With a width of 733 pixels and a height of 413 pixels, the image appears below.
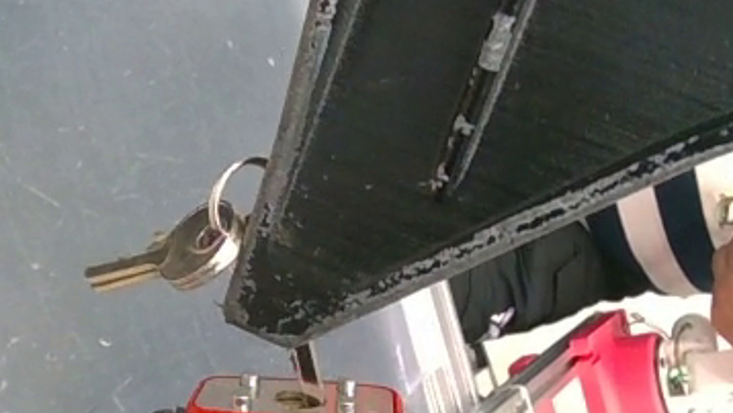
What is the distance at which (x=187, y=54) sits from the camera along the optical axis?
528 mm

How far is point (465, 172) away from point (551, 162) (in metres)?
0.011

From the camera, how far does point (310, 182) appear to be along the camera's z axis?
122 mm

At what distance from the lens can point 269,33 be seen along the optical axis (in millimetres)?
611

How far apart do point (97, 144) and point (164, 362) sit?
11.6 cm

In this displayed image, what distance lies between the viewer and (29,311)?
0.383 metres

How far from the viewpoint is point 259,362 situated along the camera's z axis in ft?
1.668

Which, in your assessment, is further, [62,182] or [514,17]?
[62,182]

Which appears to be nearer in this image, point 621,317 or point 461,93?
point 461,93

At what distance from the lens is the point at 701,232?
941 millimetres

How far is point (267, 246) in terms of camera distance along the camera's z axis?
4.91 inches

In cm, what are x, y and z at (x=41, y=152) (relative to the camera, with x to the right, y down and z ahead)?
(-15.3, -2.5, 41.4)

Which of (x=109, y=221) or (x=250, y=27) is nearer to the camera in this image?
(x=109, y=221)

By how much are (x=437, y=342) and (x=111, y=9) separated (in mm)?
369

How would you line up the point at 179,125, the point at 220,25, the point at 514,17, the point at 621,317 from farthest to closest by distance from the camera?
the point at 621,317
the point at 220,25
the point at 179,125
the point at 514,17

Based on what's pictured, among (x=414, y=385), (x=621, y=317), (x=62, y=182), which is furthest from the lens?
(x=621, y=317)

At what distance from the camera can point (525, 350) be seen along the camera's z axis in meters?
0.912

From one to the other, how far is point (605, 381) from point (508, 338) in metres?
0.109

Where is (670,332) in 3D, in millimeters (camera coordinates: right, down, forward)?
(322, 135, 933)

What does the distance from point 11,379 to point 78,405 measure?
0.038 m

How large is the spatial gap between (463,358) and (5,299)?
446 mm

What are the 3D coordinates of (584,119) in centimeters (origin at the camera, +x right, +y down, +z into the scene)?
(2.8, -1.1, 11.4)

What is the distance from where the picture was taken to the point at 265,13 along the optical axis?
0.611m
